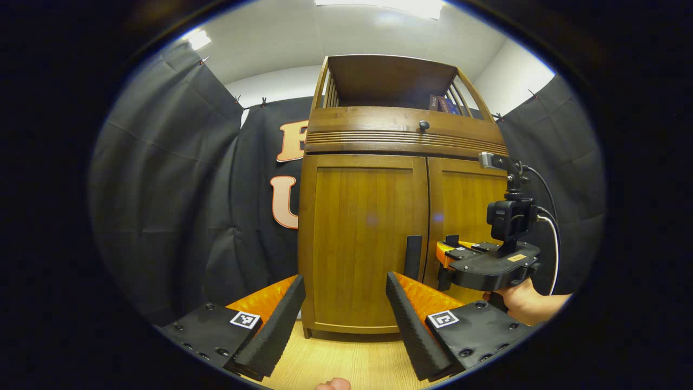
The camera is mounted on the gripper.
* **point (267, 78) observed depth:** 116 cm
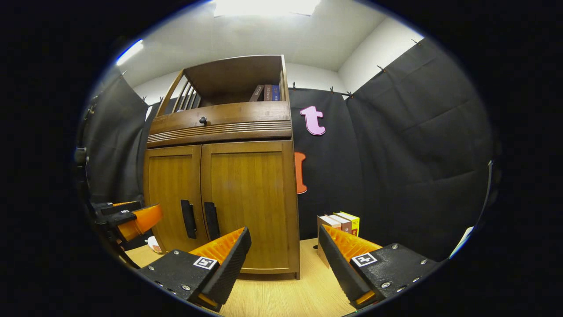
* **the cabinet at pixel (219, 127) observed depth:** 42 cm
